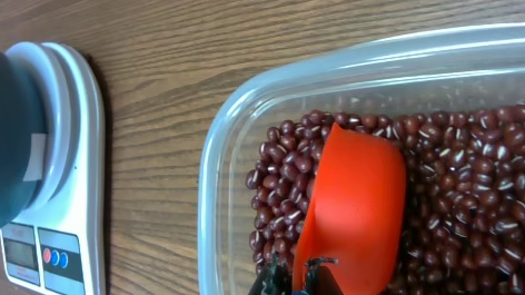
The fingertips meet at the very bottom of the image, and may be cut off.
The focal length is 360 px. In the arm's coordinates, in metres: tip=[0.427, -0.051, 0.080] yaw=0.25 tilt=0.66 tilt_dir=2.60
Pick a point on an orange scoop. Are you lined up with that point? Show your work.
Orange scoop: pixel (353, 218)
Spot straight below the gripper: (340, 262)
Offset right in the image ≈ 0.004 m
Offset up in the image ≈ 0.015 m
Image right, in the arm's axes = (cos(yaw), sin(yaw)) = (cos(0.25), sin(0.25)) = (0.969, 0.247)
Image up, in the arm's axes = (-sin(yaw), cos(yaw)) = (-0.247, 0.969)
Move = offset right × image right + offset up × image up = 0.004 × (0.969, 0.247) + 0.015 × (-0.247, 0.969) = (0.000, 0.016) m
Target = tip + move = (0.427, -0.051) + (0.000, 0.016) = (0.427, -0.035) m
Distance to move = √(0.000² + 0.016²) = 0.016 m
Lined up (within 0.02 m)? 0.016 < 0.02, so yes
